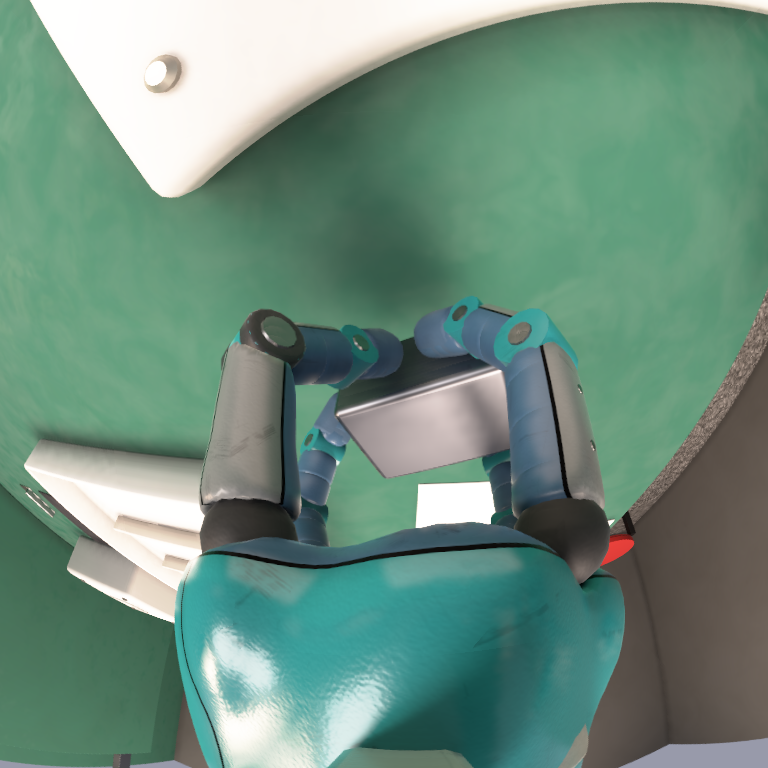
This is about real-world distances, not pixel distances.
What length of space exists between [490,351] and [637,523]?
2970mm

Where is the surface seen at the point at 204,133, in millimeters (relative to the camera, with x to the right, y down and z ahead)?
(-65, -91, 92)

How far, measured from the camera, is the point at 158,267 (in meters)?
0.163

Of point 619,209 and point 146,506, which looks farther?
point 146,506

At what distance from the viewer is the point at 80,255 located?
0.152m

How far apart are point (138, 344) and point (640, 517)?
2.993m

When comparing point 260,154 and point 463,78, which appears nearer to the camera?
point 463,78

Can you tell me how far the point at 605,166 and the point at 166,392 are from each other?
0.313 metres

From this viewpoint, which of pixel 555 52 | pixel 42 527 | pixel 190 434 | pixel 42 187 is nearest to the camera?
pixel 555 52

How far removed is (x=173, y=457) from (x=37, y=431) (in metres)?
0.258

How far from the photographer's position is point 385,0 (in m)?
0.062

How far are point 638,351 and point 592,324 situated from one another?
0.050 metres

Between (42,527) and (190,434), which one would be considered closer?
(190,434)

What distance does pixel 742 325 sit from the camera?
0.536 ft

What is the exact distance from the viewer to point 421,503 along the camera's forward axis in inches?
12.18

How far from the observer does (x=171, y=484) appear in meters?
0.256

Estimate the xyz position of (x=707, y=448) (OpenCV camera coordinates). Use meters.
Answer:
(1.921, 0.383, 1.403)

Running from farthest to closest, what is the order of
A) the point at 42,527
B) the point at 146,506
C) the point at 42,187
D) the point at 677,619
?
1. the point at 677,619
2. the point at 42,527
3. the point at 146,506
4. the point at 42,187

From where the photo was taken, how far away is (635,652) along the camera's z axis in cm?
143.3

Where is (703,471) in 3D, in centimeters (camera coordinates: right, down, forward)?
(192.4, 52.7, 141.6)

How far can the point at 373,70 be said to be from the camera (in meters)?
0.102

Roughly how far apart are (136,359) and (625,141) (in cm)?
32.7

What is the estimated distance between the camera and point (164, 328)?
190mm
